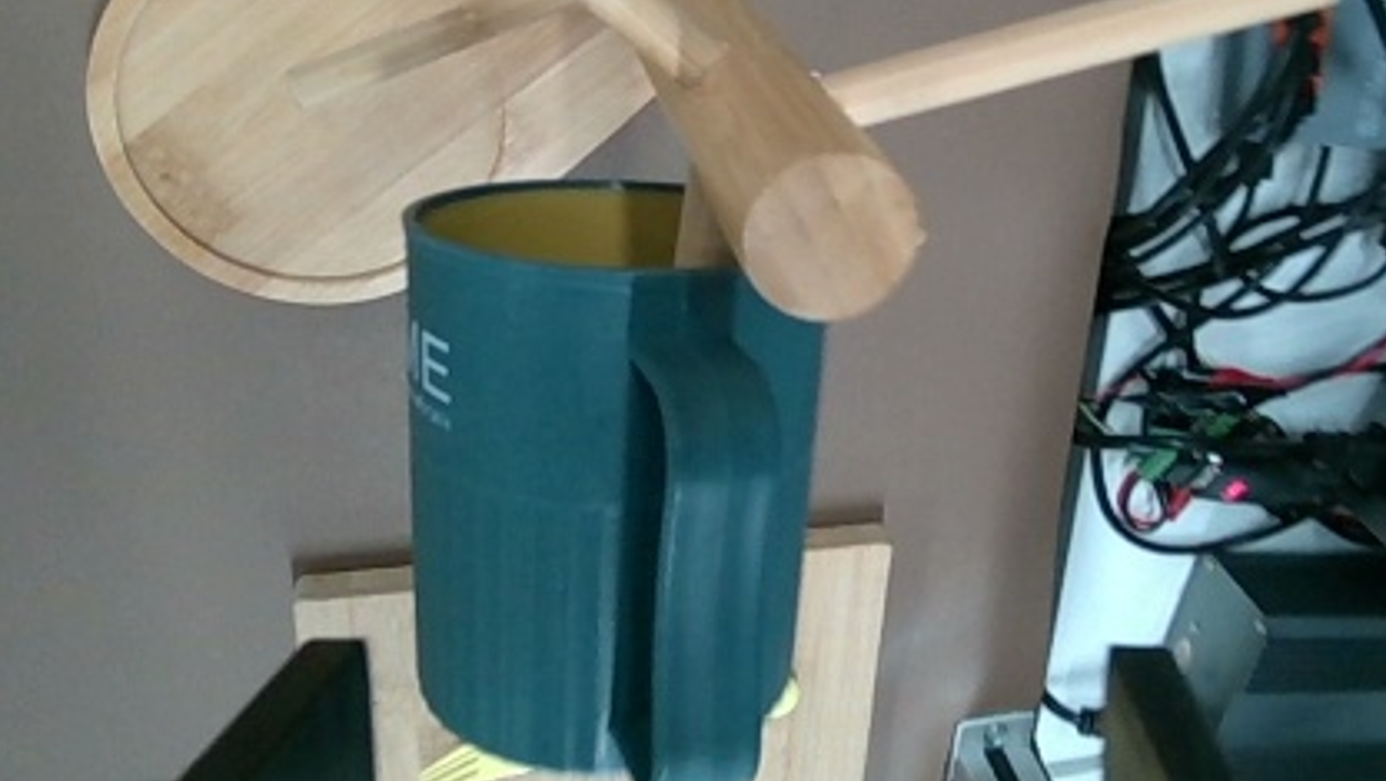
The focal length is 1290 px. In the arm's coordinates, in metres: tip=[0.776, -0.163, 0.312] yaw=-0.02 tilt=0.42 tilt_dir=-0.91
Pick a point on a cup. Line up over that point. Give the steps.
Cup: at (613, 403)
Going straight down, the gripper lands at: (683, 552)
Error right in the image ≈ -0.006 m
Error up in the image ≈ 0.018 m
Image right, in the arm's axes = (cos(yaw), sin(yaw)) = (cos(-0.02), sin(-0.02)) = (1.000, -0.020)
Image up, in the arm's axes = (-sin(yaw), cos(yaw)) = (0.020, 1.000)
Move = error right * image right + error up * image up = -0.006 * (1.000, -0.020) + 0.018 * (0.020, 1.000) = (-0.006, 0.018) m
Target = tip + move = (0.776, -0.163) + (-0.006, 0.018) = (0.770, -0.145) m
Length of the move = sqrt((-0.006)^2 + 0.018^2) = 0.019 m
Lined up before moving (within 0.02 m)? 0.019 < 0.02, so yes
